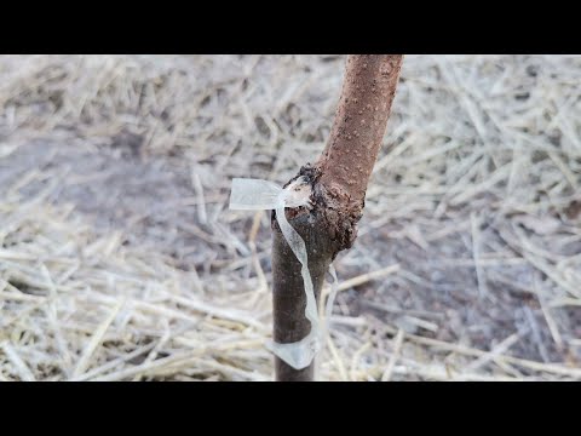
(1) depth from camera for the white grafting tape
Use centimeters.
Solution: 38.4 cm
